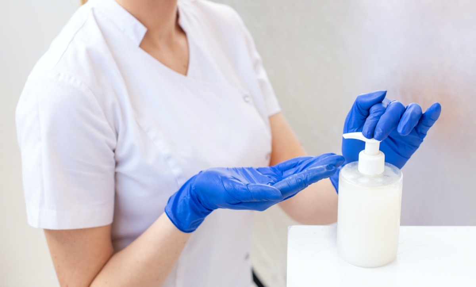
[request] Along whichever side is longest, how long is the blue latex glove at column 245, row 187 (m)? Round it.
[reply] 0.23 m
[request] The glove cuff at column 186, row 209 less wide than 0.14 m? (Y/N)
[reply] Y
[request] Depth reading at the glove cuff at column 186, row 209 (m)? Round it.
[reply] 0.87 m
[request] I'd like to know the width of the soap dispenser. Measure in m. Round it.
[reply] 0.07 m
